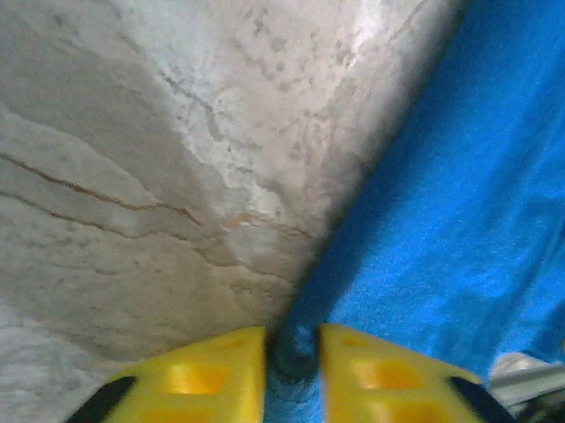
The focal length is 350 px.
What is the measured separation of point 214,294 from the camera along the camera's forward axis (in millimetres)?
74

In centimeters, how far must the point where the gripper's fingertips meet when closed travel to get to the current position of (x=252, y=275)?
2.8

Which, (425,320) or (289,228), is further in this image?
(425,320)

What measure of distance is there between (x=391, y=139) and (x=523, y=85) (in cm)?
2.9

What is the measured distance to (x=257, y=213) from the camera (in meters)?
0.068

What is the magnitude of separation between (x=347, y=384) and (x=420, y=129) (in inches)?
1.97

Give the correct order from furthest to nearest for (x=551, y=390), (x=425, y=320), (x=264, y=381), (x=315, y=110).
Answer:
(x=551, y=390) > (x=425, y=320) > (x=264, y=381) > (x=315, y=110)

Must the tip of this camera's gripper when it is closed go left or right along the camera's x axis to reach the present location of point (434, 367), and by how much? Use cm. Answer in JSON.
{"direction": "right", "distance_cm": 2.7}

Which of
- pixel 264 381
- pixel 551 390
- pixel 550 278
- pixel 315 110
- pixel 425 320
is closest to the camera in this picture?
pixel 315 110

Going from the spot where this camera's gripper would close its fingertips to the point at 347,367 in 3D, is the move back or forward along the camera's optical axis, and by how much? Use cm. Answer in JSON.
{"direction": "back", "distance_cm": 2.7}

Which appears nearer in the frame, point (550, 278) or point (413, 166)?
point (413, 166)

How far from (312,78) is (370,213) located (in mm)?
32

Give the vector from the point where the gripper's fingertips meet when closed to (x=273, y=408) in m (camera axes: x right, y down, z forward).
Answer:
(-0.005, 0.019, 0.001)

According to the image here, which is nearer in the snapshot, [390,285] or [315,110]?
[315,110]

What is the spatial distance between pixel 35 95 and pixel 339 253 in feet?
0.200

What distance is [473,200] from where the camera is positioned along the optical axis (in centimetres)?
8.9

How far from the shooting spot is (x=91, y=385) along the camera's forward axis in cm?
7.3

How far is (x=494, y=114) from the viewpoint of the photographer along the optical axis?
0.072m

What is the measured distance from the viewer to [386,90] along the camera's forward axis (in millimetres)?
65

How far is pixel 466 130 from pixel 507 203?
36mm

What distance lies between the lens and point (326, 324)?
0.282 ft

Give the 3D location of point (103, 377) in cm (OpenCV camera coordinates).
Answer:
(-3.9, 3.6, 7.4)

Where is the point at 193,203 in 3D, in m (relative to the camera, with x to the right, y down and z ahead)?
(-0.016, -0.002, 0.061)

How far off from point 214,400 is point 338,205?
0.044 m

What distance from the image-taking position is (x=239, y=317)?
8.2 cm

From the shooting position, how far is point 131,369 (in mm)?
66

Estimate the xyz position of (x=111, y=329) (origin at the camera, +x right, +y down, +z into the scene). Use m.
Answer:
(-0.034, 0.023, 0.067)
